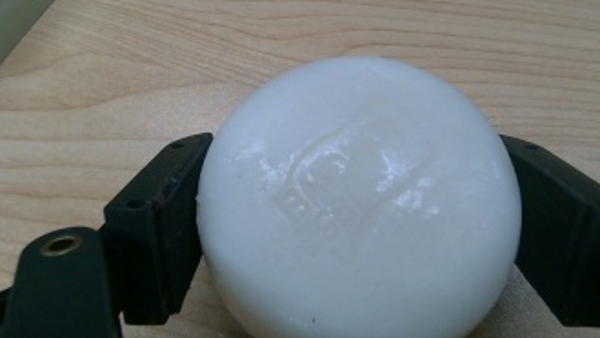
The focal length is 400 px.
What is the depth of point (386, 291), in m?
0.064
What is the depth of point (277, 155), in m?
0.073
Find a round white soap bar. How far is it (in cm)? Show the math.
Location: (360, 195)
Edges: (199, 209), (519, 209)
Span in the image = 519 − 199 = 320 px
Real span ≈ 5.9 cm
Distance = focal length × real span / span in the image = 400 × 5.9 / 320 = 7.4 cm
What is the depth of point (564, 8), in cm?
14.1
